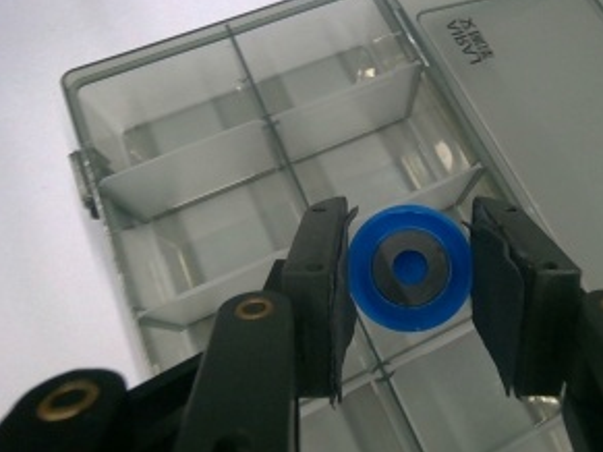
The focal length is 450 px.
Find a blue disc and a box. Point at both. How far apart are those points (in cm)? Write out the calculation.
Blue disc: at (417, 220), depth ≈ 8.9 cm
Box: at (500, 81), depth ≈ 21.4 cm
Offset across the image ≈ 8.1 cm
Depth offset = 21.4 - 8.9 = 12.5 cm
Total distance = √(offset across the image² + depth offset²) = √(8.1² + 12.5²) = 14.9 cm
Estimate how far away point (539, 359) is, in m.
0.07
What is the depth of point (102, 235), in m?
0.19
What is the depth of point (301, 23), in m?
0.19
